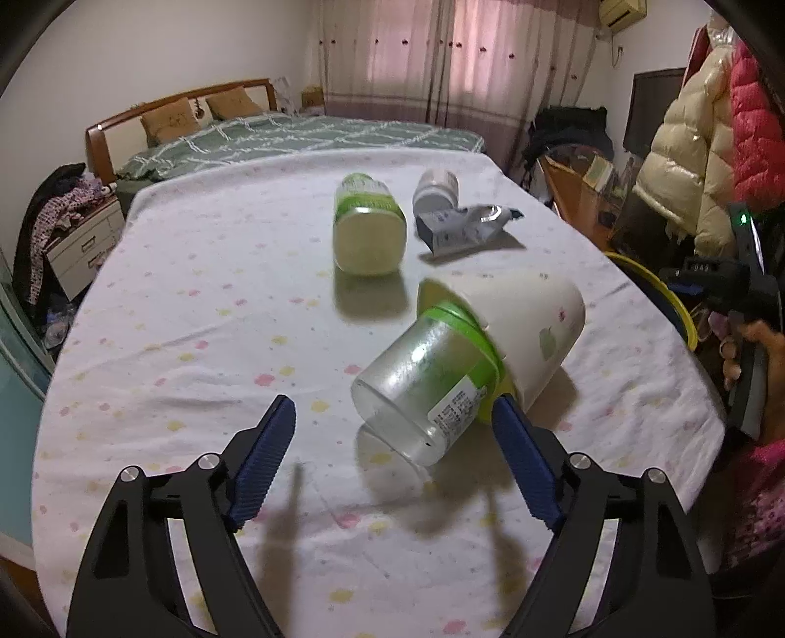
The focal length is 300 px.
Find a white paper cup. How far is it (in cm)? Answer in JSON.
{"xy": [530, 334], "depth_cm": 12.9}
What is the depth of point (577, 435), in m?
0.14
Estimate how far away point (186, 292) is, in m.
0.20
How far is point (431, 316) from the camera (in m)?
0.13
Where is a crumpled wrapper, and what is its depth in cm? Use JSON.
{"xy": [466, 224], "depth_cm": 26.2}
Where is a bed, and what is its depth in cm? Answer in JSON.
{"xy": [304, 133], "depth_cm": 159.6}
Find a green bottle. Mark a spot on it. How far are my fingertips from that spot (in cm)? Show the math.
Where the fingertips would meet: pixel (389, 402), depth ≈ 13.1 cm
Green bottle: pixel (371, 226), depth ≈ 19.2 cm
Forward = object depth - fingertip depth = 19.2 - 13.1 = 6.1 cm
Right of the fingertips ≈ -1.2 cm
Down from the fingertips ≈ -9.9 cm
Distance = √(forward² + right² + down²) = √(6.1² + (-1.2)² + (-9.9)²) = 11.7 cm
